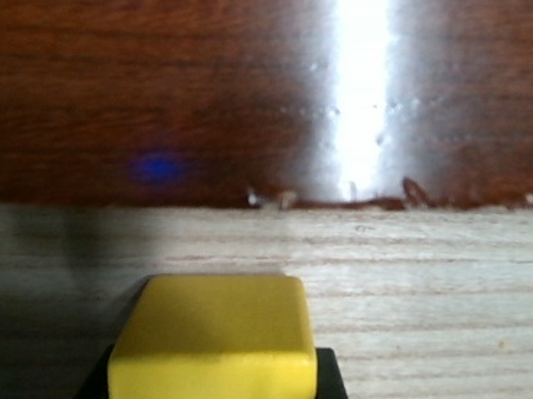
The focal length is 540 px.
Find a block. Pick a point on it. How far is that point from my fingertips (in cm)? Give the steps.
Where the fingertips would meet: pixel (223, 377), depth ≈ 16.4 cm
Block: pixel (214, 359), depth ≈ 12.5 cm
Forward = object depth - fingertip depth = 12.5 - 16.4 = -3.9 cm
Right of the fingertips ≈ 0.0 cm
Down from the fingertips ≈ -1.8 cm
Distance = sqrt(forward^2 + right^2 + down^2) = sqrt((-3.9)^2 + 0.0^2 + (-1.8)^2) = 4.3 cm
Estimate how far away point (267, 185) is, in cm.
8.5
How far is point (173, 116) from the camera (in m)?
0.083
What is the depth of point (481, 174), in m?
0.089
